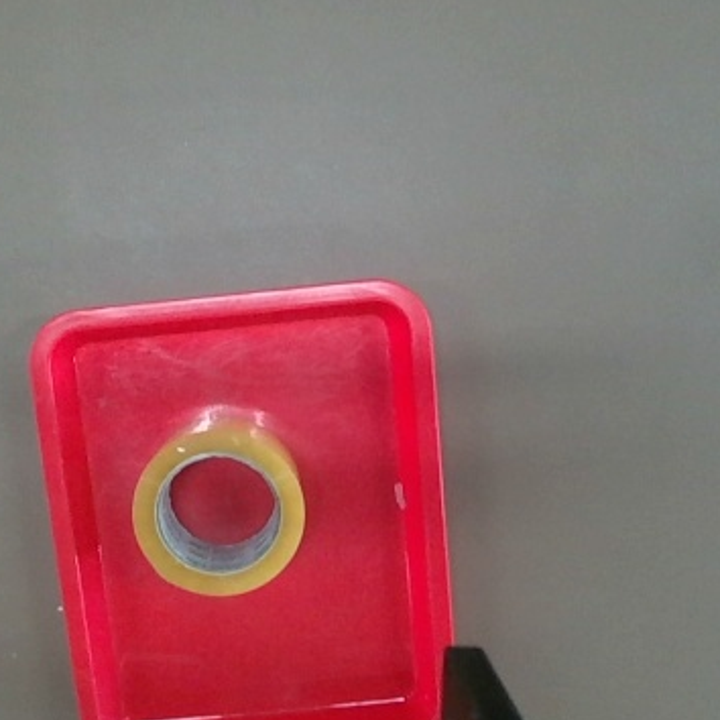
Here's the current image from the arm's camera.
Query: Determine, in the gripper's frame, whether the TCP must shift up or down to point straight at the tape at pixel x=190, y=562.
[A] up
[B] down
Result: B
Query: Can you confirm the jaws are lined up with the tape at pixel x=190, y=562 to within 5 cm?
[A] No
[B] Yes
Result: A
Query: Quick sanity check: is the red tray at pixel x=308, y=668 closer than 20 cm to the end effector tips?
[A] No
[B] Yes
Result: A
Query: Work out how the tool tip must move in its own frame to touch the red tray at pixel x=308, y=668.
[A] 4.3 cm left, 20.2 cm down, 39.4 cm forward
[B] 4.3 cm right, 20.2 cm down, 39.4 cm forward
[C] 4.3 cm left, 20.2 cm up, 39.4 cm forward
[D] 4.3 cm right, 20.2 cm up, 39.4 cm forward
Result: B
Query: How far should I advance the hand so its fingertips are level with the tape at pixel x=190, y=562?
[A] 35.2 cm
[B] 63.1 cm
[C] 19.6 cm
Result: A
